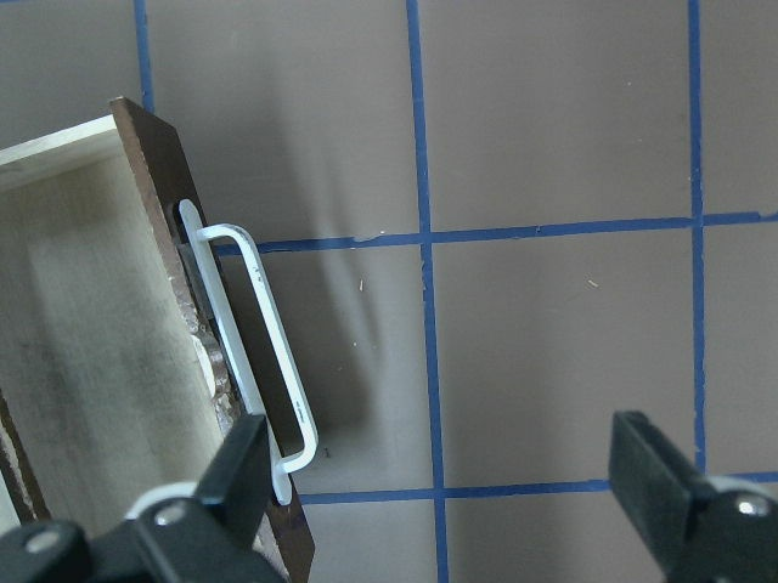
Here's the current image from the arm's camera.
left or right of the jaws: the handle at pixel (201, 236)
=> Left.
Teleop check — nudging the hand 310 mm forward, would it still be short of the handle at pixel (201, 236)? Answer yes or no.
=> No.
